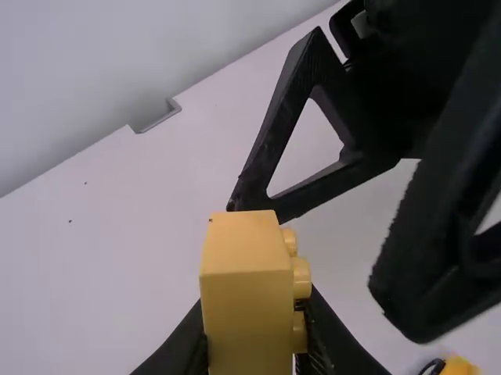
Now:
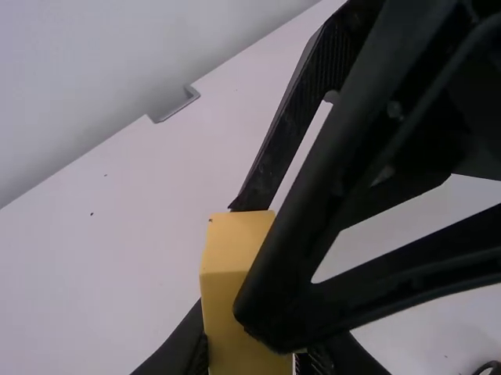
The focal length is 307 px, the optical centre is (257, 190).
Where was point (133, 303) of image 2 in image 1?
[110, 309]
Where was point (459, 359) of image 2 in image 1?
[410, 359]
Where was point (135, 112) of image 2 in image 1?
[116, 124]
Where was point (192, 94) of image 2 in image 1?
[174, 108]
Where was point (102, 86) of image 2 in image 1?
[85, 96]
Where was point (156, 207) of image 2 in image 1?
[136, 216]
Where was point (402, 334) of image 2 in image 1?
[362, 337]
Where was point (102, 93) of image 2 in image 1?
[85, 102]
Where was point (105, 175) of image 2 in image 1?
[85, 183]
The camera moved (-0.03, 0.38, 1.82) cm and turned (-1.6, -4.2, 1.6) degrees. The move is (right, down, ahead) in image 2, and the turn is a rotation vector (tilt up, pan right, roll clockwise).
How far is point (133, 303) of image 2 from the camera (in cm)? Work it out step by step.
Same point in image 1: (110, 309)
Lens distortion: small
With the camera's turn undone = (110, 309) rotated by (1.6, 4.2, -1.6) degrees = (141, 299)
Shift in x = 141 - 133 = 8 px, too small to triangulate
Depth ≈ 25.1 cm
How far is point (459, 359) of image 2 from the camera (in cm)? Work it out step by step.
Same point in image 1: (410, 359)
Lens distortion: small
With the camera's turn undone = (410, 359) rotated by (1.6, 4.2, -1.6) degrees = (441, 350)
Shift in x = 441 - 459 = -18 px
Pixels from centre = 441 - 257 = 184 px
Depth = (focal length × move right - pixels from centre × move ahead) / shift = (307 × (-0.03) - 184 × 1.82) / (-18) = (-9.21 - 334.88) / (-18) = -344.09 / (-18) = 19.1 cm
